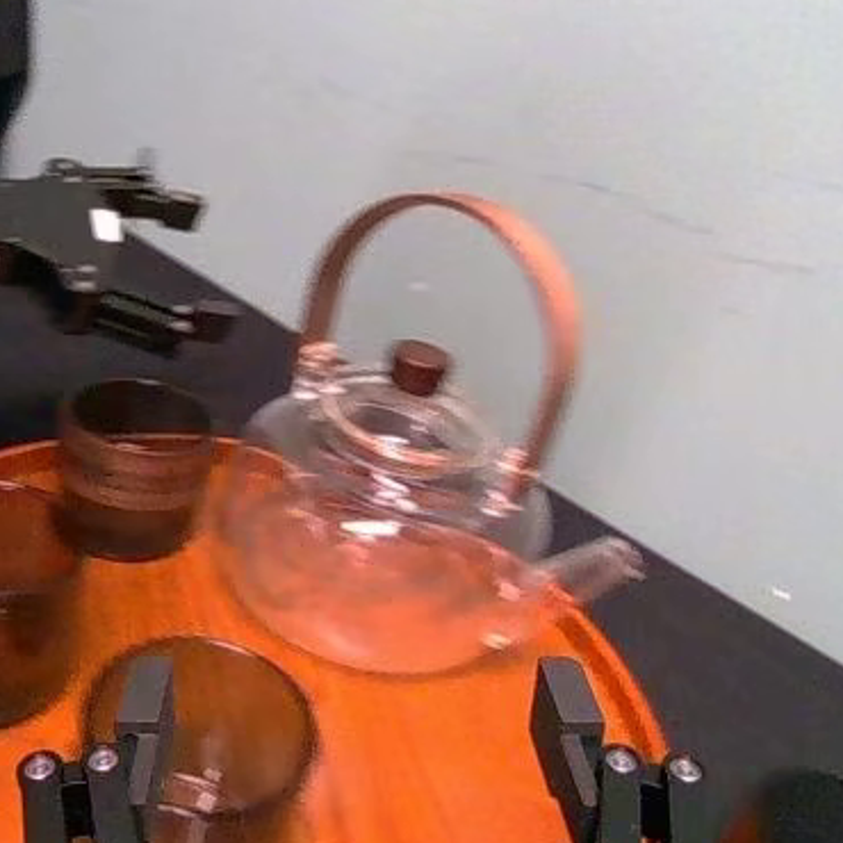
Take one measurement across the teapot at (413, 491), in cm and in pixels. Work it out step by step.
Physical size ≈ 19.2 cm
Opposite edges: (346, 223), (458, 667)
Apparent size = √((458 - 346)² + (667 - 223)²) = 458 px
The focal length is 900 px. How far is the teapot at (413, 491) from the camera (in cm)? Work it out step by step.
Depth = focal length · physical size / apparent size = 900 · 19.2 / 458 = 37.7 cm
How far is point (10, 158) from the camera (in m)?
1.110
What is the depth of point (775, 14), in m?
0.456
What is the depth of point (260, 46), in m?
0.744
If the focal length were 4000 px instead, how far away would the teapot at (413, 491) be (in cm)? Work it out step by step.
Depth = focal length · physical size / apparent size = 4000 · 19.2 / 458 = 167.7 cm
